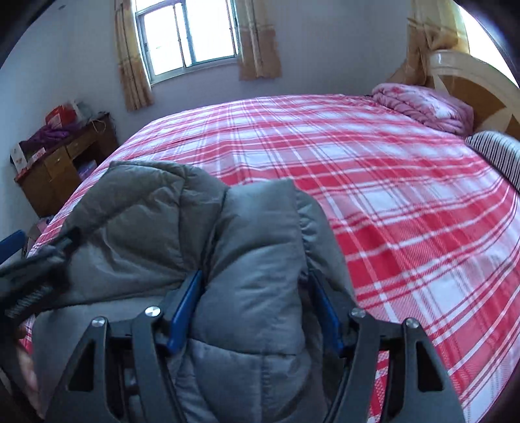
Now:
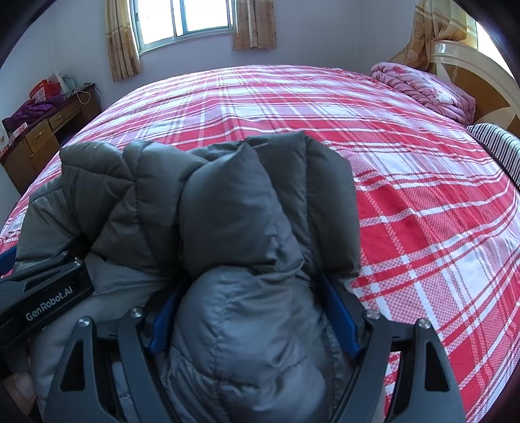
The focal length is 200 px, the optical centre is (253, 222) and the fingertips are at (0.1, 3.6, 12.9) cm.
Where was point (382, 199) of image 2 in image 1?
[364, 237]
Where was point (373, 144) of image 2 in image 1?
[364, 184]
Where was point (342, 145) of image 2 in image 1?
[335, 189]
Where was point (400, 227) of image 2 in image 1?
[377, 260]
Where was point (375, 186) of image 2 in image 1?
[359, 227]
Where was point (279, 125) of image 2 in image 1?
[283, 174]
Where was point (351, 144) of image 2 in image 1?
[343, 188]
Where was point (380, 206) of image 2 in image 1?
[361, 243]
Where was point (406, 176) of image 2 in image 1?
[390, 212]
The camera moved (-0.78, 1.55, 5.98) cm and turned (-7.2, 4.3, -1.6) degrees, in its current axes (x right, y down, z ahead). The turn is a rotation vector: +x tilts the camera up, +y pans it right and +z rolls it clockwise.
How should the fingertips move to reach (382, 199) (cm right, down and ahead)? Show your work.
In image 1: (364, 237)
Lens distortion: too large to triangulate
Depth by eye ≈ 15.9 cm
Right of the camera ≈ 12.1 cm
Down from the camera ≈ -2.2 cm
From the fingertips = (right, down, depth) - fingertips = (12.1, -2.2, 15.9) - (0.1, 3.6, 12.9) = (12.0, -5.8, 3.0) cm
Between the fingers? no
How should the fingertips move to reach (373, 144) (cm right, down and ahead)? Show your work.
In image 1: (364, 184)
Lens distortion: too large to triangulate
Depth by eye ≈ 22.6 cm
Right of the camera ≈ 16.6 cm
Down from the camera ≈ -10.9 cm
From the fingertips = (right, down, depth) - fingertips = (16.6, -10.9, 22.6) - (0.1, 3.6, 12.9) = (16.5, -14.5, 9.7) cm
Between the fingers? no
